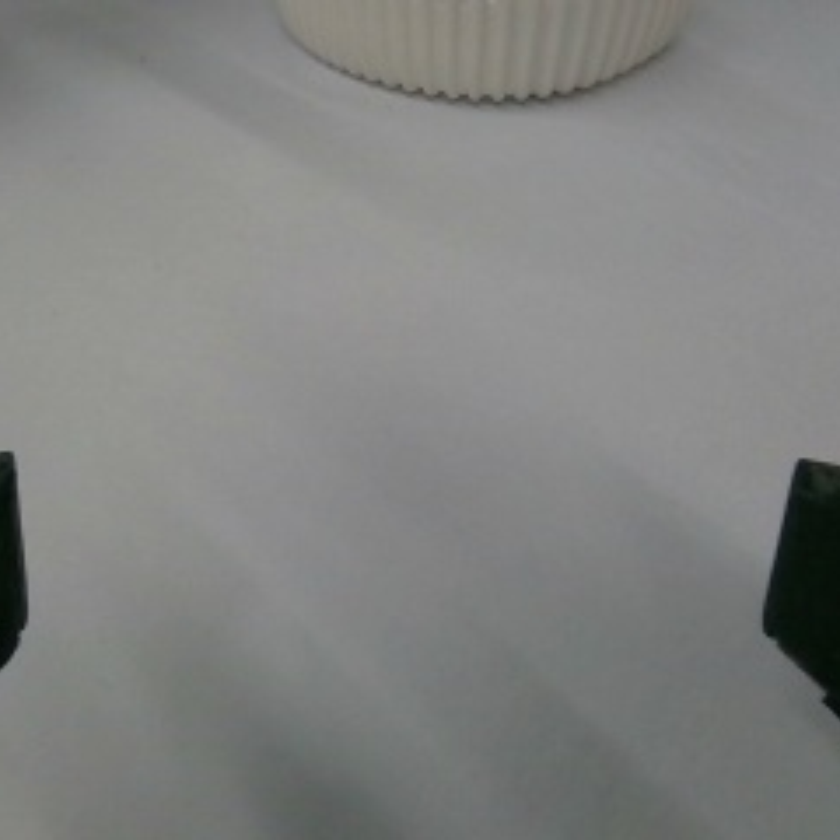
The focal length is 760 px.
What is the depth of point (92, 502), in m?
0.159
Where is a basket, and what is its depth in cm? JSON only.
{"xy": [484, 47], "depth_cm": 22.3}
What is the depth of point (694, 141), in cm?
21.5
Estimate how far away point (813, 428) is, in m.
0.151
